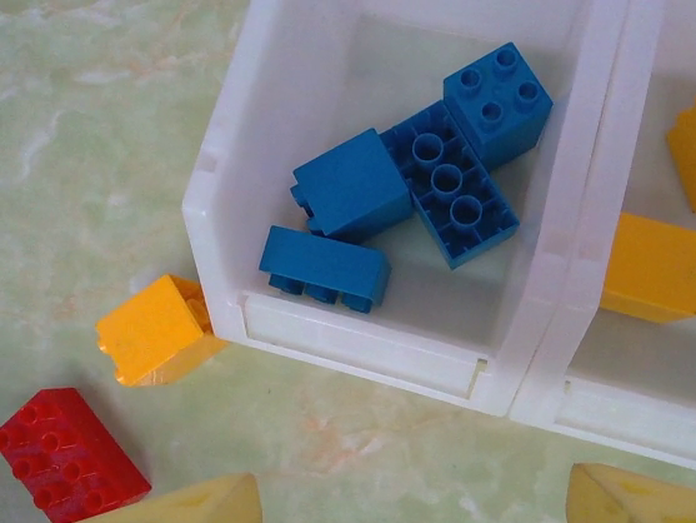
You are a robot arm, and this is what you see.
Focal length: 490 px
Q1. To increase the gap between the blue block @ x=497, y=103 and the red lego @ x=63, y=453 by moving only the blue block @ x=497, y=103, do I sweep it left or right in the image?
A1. right

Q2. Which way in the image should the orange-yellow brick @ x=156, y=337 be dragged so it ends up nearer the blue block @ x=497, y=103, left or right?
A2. right

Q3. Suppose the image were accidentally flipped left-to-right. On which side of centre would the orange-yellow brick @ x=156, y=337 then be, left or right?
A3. right

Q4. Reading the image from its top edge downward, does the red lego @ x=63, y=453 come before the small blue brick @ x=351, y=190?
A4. no

